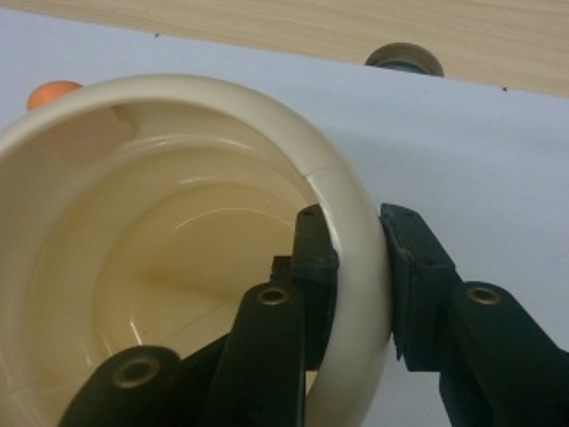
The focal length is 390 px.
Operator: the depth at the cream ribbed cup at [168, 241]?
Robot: Looks like 157 millimetres.
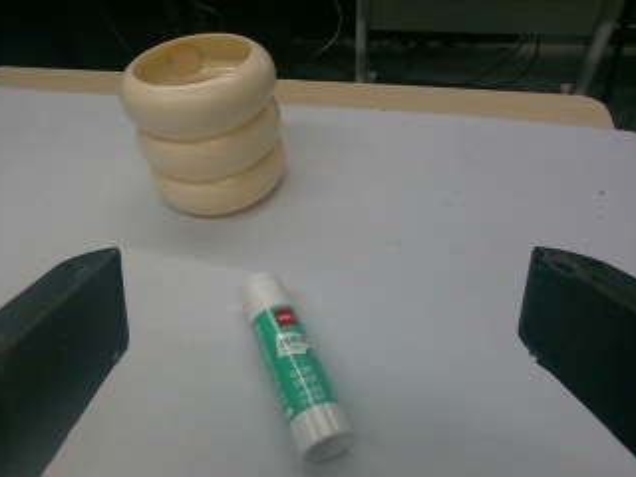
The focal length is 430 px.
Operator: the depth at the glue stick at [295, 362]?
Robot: Looks like 196 millimetres.
